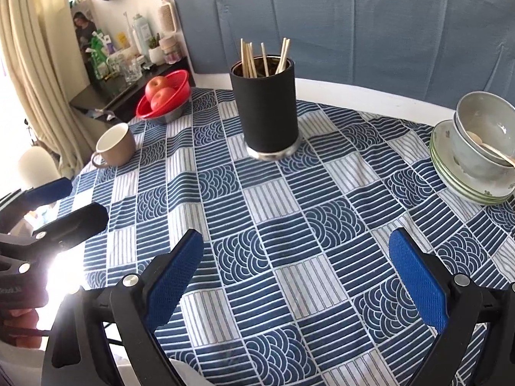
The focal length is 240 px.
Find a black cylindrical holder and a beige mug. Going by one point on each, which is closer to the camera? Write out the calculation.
Black cylindrical holder: at (265, 100), depth ≈ 35.3 cm
Beige mug: at (116, 145), depth ≈ 41.5 cm
Depths: 35.3 < 41.5
Answer: black cylindrical holder
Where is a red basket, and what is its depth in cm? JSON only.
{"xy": [178, 79], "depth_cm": 59.5}
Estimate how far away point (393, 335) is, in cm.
21.6
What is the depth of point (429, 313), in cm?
6.5
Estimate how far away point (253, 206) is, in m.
0.370
